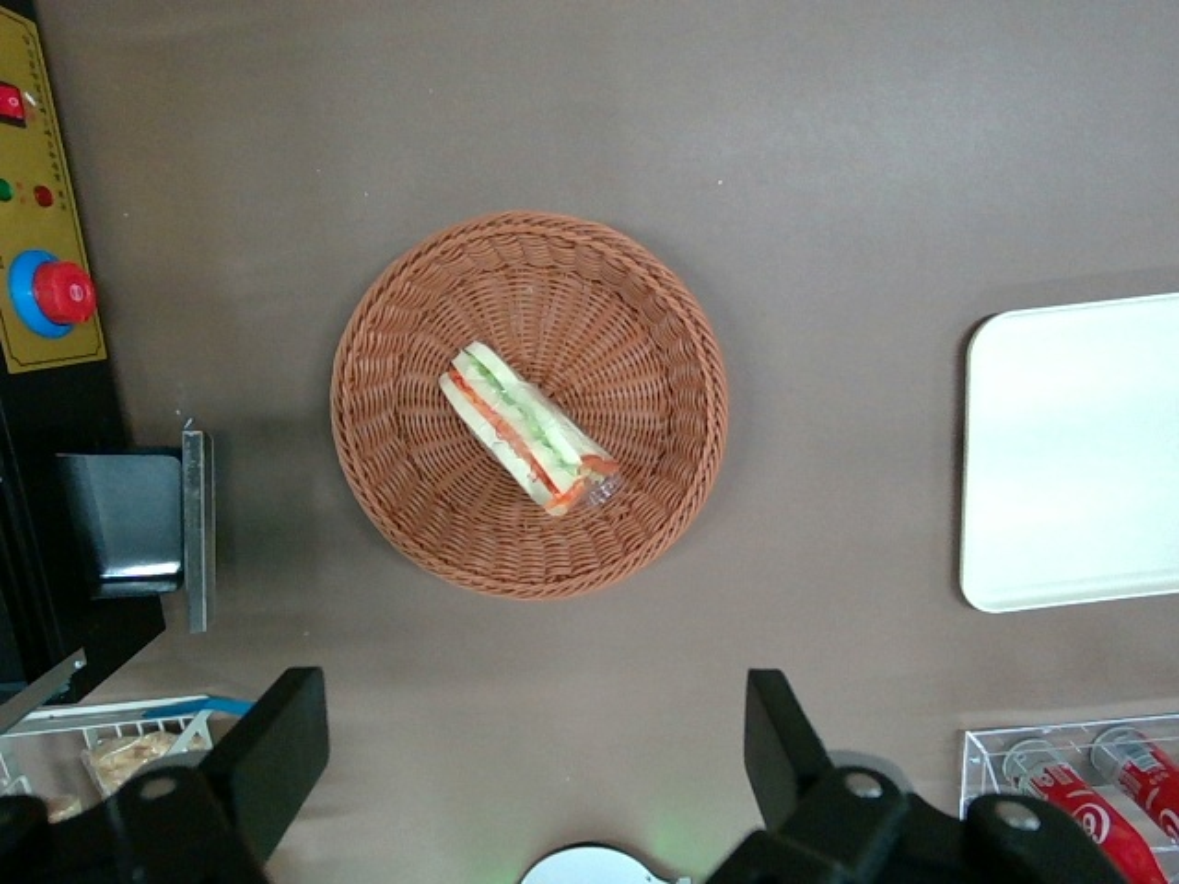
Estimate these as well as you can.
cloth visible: Nope
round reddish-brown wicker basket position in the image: (607, 312)
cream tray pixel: (1080, 452)
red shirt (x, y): Not in this picture
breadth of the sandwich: 2.1 inches
